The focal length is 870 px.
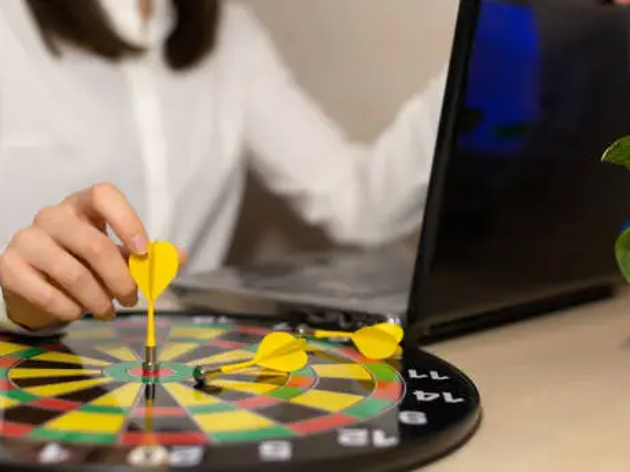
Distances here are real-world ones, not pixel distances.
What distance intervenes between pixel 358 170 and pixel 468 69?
2.06 feet

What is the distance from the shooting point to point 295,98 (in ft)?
4.65

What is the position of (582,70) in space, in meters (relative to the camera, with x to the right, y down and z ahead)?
(0.27, -0.17, 0.88)

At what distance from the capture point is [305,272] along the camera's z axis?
1060 mm

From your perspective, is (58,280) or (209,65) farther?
(209,65)

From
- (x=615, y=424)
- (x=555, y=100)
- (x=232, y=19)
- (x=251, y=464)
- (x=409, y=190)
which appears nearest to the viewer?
(x=251, y=464)

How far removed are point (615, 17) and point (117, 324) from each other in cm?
59

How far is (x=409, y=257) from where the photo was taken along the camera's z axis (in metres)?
1.08

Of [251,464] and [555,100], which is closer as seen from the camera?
[251,464]

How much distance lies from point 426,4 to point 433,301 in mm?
605

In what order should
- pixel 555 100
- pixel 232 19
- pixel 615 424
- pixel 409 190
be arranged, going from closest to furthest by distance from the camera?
1. pixel 615 424
2. pixel 555 100
3. pixel 409 190
4. pixel 232 19

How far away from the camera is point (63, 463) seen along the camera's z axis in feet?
1.48

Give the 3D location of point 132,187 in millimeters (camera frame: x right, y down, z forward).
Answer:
(-261, -70, 1234)

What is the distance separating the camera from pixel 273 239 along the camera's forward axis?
1520mm

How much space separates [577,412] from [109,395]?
33 centimetres

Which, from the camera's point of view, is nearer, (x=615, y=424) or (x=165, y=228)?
(x=615, y=424)

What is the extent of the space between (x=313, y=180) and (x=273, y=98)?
151 millimetres

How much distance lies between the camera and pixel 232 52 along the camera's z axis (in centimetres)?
141

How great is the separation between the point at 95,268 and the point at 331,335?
20 cm

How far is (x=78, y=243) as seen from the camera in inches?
26.9

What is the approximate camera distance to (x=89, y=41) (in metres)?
1.20

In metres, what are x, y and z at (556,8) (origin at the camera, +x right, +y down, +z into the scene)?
(0.23, -0.22, 0.83)

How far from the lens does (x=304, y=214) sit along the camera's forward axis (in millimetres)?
1427
